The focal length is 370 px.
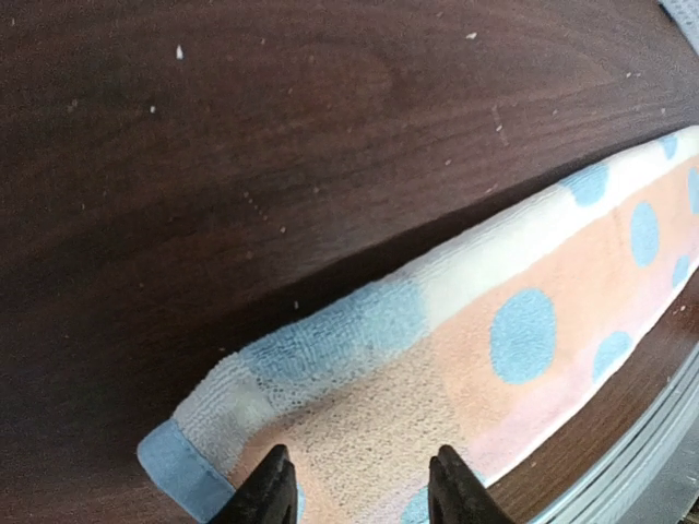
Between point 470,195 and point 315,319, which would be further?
point 470,195

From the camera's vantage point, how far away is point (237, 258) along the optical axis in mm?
111

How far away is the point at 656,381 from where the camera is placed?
0.796ft

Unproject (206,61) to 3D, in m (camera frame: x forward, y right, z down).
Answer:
(0.100, -0.050, -0.069)

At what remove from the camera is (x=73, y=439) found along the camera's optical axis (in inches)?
3.65

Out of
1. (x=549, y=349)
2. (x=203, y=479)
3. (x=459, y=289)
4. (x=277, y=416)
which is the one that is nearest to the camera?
(x=203, y=479)

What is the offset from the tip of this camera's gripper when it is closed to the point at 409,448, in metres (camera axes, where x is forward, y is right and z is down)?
(0.040, 0.019, 0.016)

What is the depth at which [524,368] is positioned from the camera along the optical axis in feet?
0.505

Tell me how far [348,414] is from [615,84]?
0.257m

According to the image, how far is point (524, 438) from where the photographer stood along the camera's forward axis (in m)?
0.159

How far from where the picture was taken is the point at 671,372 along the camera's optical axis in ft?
0.844

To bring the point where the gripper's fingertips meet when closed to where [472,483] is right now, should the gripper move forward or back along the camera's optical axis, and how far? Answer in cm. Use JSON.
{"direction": "back", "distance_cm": 2.3}

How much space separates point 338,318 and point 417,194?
0.178 ft

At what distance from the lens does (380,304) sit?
121 millimetres

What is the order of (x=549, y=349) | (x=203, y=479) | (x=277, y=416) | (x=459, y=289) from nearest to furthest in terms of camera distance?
(x=203, y=479) < (x=277, y=416) < (x=459, y=289) < (x=549, y=349)

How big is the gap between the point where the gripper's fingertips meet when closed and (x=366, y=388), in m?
0.033

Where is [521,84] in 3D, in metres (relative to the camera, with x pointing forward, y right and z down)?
(0.150, 0.079, -0.091)

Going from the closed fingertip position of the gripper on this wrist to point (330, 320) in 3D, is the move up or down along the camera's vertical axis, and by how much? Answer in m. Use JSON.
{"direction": "up", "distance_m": 0.038}

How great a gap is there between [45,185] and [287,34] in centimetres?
9.6

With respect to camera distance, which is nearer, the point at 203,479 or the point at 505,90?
the point at 203,479

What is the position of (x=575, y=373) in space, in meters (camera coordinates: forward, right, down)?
(0.171, 0.117, 0.055)

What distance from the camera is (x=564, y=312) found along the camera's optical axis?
0.535ft

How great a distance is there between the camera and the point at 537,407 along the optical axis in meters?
0.160

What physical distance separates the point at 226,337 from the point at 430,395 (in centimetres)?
7.8

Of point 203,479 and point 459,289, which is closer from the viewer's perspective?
point 203,479

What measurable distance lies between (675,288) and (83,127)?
377 mm
